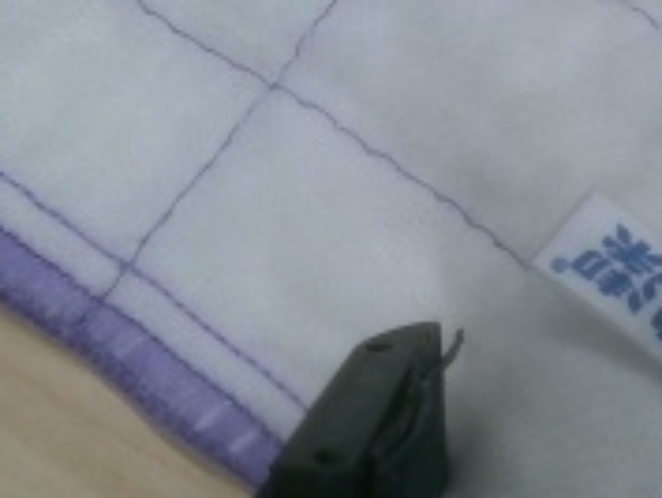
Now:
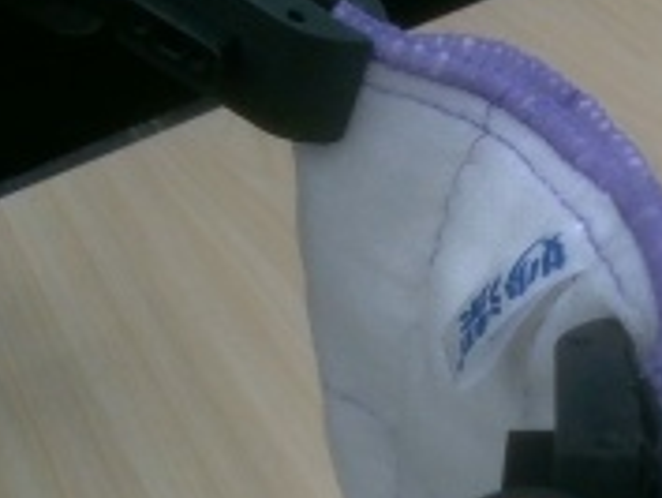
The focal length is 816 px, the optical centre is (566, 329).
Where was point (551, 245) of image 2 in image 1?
moved
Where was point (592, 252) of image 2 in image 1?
moved
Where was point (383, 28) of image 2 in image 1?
moved
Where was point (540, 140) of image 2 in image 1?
moved
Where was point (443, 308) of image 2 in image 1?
moved
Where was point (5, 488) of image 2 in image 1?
out of view
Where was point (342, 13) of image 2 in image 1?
moved
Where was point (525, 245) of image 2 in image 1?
moved
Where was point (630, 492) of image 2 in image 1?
on the gripper
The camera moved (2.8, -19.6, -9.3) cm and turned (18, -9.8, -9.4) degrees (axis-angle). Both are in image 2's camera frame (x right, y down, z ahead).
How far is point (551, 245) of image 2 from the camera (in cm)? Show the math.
Same point in image 1: it moved, so can't triangulate
Depth ≈ 10.8 cm
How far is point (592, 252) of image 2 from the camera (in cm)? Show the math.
Same point in image 1: it moved, so can't triangulate
Depth ≈ 10.3 cm
